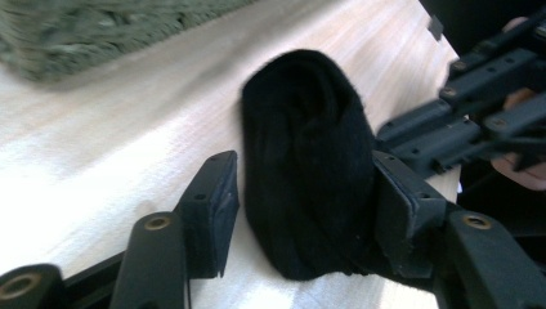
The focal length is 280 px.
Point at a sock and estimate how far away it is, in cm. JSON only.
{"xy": [309, 168], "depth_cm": 8.4}
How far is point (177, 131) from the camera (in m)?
0.105
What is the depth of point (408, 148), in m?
0.128
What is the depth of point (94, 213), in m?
0.082
